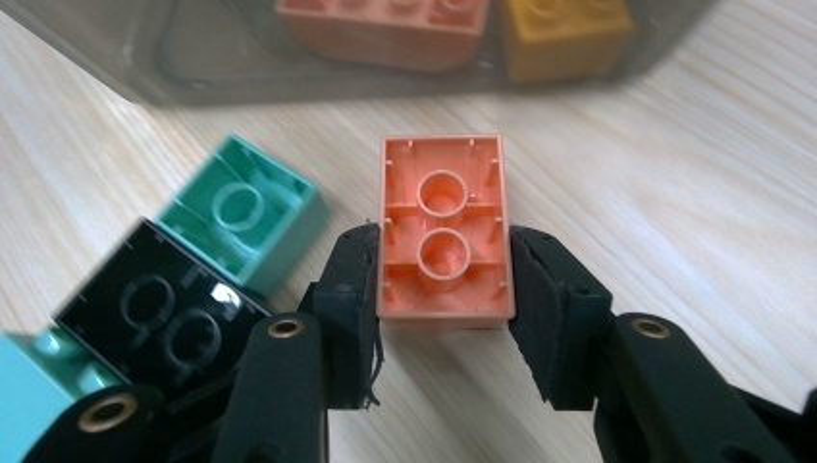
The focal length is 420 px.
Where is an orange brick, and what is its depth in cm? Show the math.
Pixel: (444, 193)
Edges: (446, 137), (446, 326)
Apparent size = 326 − 137 = 189 px
Real size ≈ 4.4 cm
Depth = focal length × real size ÷ apparent size = 420 × 4.4 ÷ 189 = 9.8 cm
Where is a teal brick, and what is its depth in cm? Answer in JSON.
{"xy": [243, 217], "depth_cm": 11.7}
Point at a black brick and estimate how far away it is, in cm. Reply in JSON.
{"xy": [160, 311], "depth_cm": 10.3}
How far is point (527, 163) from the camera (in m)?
0.13
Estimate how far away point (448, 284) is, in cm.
8.8
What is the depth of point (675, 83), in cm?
14.0
